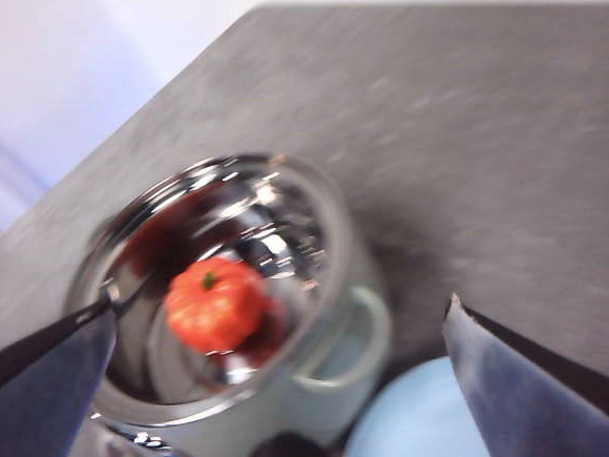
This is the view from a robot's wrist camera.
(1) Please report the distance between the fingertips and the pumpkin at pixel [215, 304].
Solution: About 24cm from the pumpkin at pixel [215, 304].
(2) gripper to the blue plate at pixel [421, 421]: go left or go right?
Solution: Going by the photo, right.
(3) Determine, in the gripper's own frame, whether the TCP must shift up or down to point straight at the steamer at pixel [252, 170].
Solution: The gripper should go down.
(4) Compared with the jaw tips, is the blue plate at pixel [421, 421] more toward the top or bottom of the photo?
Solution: The blue plate at pixel [421, 421] is nearer the bottom of the photo than the jaw tips.
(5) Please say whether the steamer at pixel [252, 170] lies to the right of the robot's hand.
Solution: No
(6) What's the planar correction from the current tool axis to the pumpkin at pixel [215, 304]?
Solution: Shift 5cm left and 12cm down.
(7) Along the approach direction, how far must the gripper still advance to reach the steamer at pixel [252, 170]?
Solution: Roughly 29cm.
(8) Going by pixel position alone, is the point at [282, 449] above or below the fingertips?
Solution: The point at [282, 449] appears below the fingertips in the picture.
